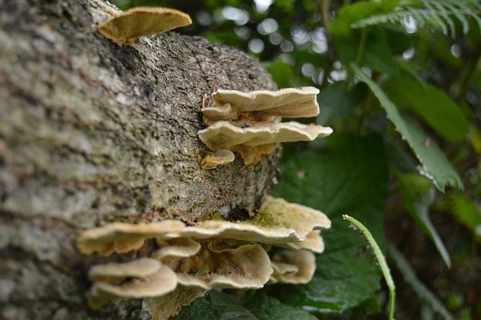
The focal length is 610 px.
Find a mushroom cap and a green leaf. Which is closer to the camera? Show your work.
Mushroom cap: pixel (258, 134), depth: about 24.5 cm
Green leaf: pixel (339, 197), depth: about 34.1 cm
Comparison: 24.5 < 34.1
Answer: mushroom cap
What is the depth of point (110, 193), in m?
0.216
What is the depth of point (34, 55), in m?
0.199
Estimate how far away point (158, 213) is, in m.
0.231
